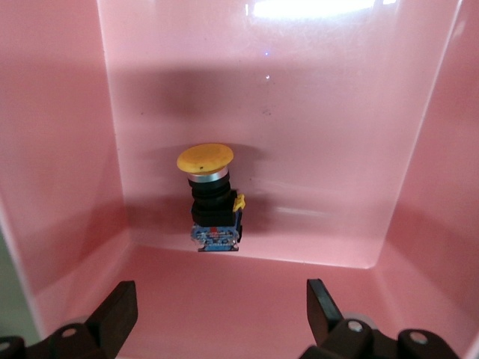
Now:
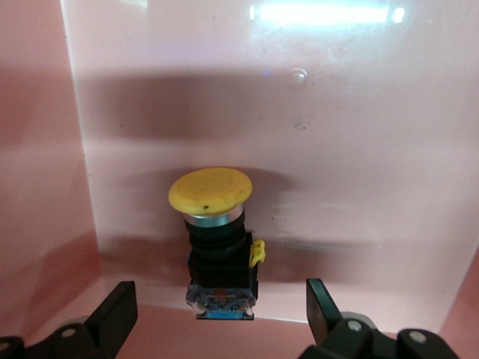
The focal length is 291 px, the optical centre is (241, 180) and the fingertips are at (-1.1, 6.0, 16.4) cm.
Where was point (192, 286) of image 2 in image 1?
[194, 226]
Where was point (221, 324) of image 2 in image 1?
[215, 256]
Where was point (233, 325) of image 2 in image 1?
[225, 257]
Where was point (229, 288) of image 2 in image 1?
[219, 226]
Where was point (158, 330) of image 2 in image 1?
[170, 264]
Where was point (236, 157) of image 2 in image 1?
[223, 135]
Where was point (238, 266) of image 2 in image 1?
[225, 210]
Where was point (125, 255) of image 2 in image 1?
[145, 210]
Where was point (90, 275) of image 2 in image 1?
[119, 227]
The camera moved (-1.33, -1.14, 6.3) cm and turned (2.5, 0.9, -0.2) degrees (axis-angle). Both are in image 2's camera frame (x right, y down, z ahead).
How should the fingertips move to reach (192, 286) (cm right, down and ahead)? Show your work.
In image 1: (194, 226)
Lens distortion: small
Without the rotation = (194, 226) rotated by (-2.5, -0.9, 0.2) degrees = (189, 239)
Shift in y = 239 - 286 = -47 px
Pixels from centre = 239 - 180 = 59 px
Depth = (focal length · move down - pixels from centre · move ahead) / shift = (291 · (-1.14) - 59 · 6.3) / (-47) = (-331.74 - 371.7) / (-47) = -703.44 / (-47) = 15.0 cm
Right of the camera = (x - centre x) · depth / focal length = (192 - 241) · 15.0 / 291 = -2.5 cm
Down from the camera = (y - centre y) · depth / focal length = (286 - 180) · 15.0 / 291 = 5.5 cm
From the fingertips = (right, down, depth) - fingertips = (-2.5, 5.5, 15.0) - (-1.1, 6.0, 16.4) = (-1.4, -0.5, -1.4) cm
Would the fingertips close on that exact spot? yes
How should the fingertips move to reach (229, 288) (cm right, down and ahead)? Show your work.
In image 1: (219, 226)
Lens distortion: small
Without the rotation = (219, 226) rotated by (-2.5, -0.9, 0.2) degrees = (214, 239)
Shift in y = 239 - 288 = -49 px
Pixels from centre = 239 - 180 = 59 px
Depth = (focal length · move down - pixels from centre · move ahead) / shift = (291 · (-1.14) - 59 · 6.3) / (-49) = (-331.74 - 371.7) / (-49) = -703.44 / (-49) = 14.4 cm
Right of the camera = (x - centre x) · depth / focal length = (229 - 241) · 14.4 / 291 = -0.6 cm
Down from the camera = (y - centre y) · depth / focal length = (288 - 180) · 14.4 / 291 = 5.3 cm
From the fingertips = (right, down, depth) - fingertips = (-0.6, 5.3, 14.4) - (-1.1, 6.0, 16.4) = (0.5, -0.7, -2.0) cm
Would the fingertips close on that exact spot? yes
